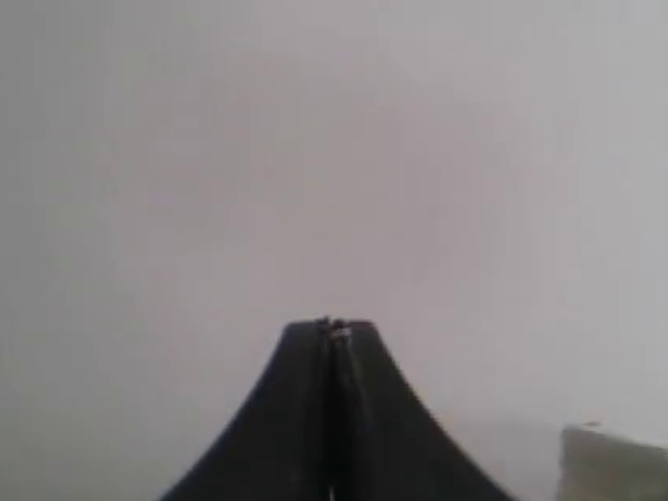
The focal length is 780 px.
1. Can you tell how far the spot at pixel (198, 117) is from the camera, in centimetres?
60.4 cm
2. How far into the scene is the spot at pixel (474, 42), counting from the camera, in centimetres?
62.9 cm
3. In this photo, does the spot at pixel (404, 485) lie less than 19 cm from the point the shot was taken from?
yes
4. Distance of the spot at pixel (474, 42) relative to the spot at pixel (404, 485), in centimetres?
59.4 cm
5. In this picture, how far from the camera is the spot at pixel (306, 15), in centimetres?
61.1 cm
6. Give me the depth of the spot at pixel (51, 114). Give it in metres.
0.590 m
